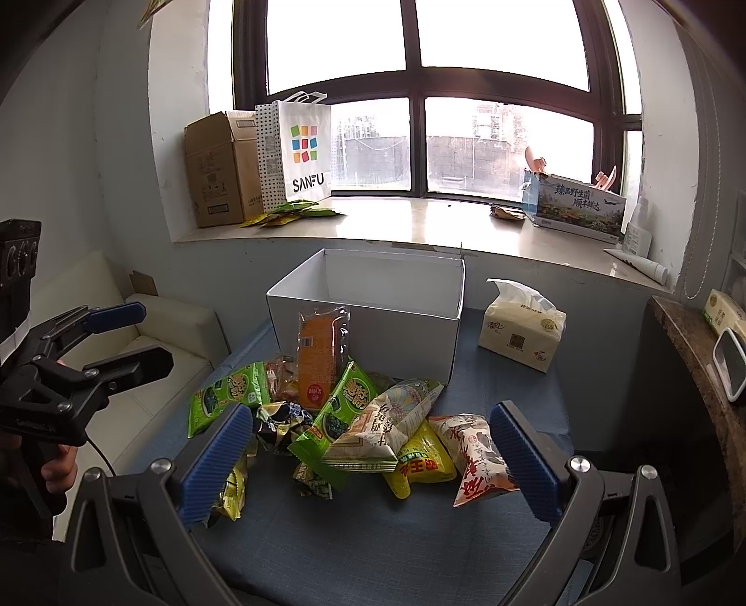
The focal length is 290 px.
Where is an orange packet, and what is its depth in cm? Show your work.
Pixel: (322, 354)
Edges: (296, 358), (348, 359)
Size in the image = √((348 − 296)² + (359 − 358)²) = 52 px
Actual size ≈ 7.3 cm
Depth = focal length × actual size ÷ size in the image = 290 × 7.3 ÷ 52 = 40.7 cm
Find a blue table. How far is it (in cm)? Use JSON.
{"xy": [374, 535], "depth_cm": 23.9}
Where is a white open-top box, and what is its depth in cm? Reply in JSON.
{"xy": [374, 317], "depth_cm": 38.3}
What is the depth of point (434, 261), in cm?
52.2
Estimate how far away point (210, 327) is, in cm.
89.1
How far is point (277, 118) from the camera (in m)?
0.703
